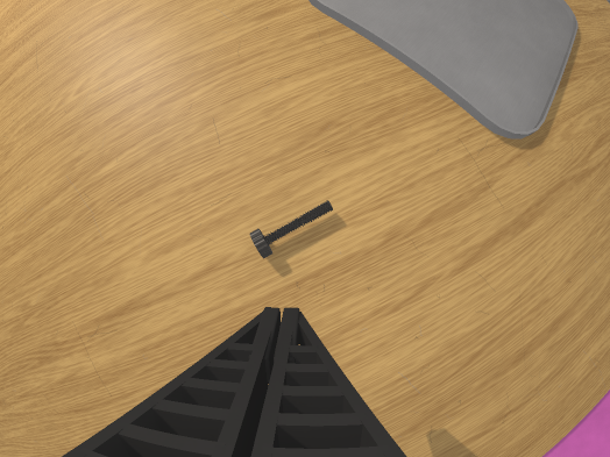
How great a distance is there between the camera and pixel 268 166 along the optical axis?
22.4 cm

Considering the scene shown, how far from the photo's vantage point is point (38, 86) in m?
0.239

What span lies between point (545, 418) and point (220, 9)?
0.488 meters

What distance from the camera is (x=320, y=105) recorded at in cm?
23.1

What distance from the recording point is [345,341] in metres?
0.208

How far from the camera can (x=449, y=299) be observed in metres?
0.211

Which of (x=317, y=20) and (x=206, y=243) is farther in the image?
(x=317, y=20)

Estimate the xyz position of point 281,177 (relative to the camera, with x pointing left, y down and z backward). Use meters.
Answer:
(0.017, -0.036, -0.223)

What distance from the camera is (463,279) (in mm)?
213

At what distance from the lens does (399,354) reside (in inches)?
8.12

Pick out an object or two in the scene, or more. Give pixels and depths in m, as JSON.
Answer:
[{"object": "tray", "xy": [453, 16], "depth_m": 0.243}, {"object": "bolt", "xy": [264, 242], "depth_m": 0.198}]

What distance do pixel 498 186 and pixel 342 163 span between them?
13.0 cm

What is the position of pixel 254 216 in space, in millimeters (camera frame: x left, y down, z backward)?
(35, -8, -220)

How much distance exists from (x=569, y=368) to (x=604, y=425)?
0.449 ft

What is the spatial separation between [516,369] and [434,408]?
0.077 meters

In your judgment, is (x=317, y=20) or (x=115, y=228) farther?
(x=317, y=20)

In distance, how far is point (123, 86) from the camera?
236 mm
